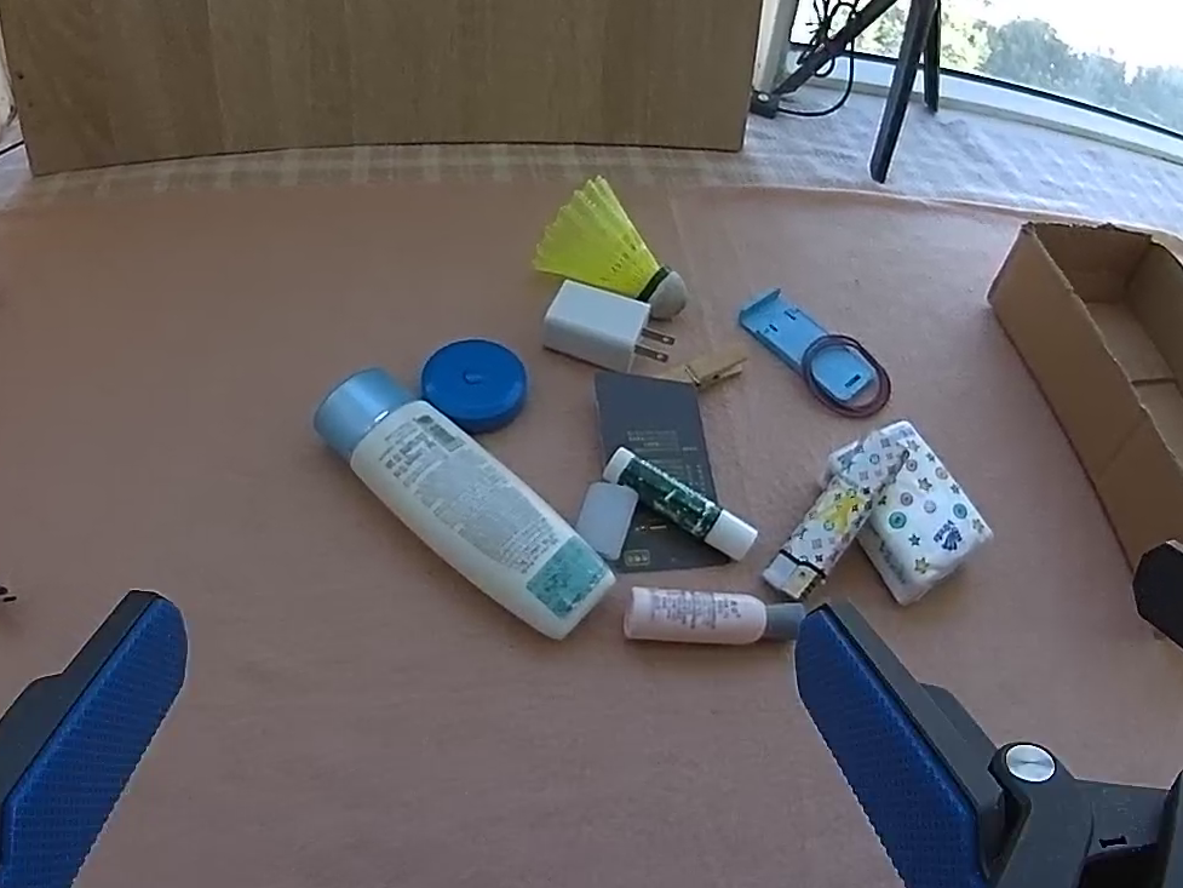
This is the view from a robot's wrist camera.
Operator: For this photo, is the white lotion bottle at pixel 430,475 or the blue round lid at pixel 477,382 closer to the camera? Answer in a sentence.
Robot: Between the white lotion bottle at pixel 430,475 and the blue round lid at pixel 477,382, the one that comes first in depth is the white lotion bottle.
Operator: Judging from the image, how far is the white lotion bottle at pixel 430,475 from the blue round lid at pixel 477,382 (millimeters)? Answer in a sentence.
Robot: A straight line from the white lotion bottle at pixel 430,475 to the blue round lid at pixel 477,382 would be 65 mm long.
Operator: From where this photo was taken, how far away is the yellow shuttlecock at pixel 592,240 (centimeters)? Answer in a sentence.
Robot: The depth of the yellow shuttlecock at pixel 592,240 is 37.5 cm.
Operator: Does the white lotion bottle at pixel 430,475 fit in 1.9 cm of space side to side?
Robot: no
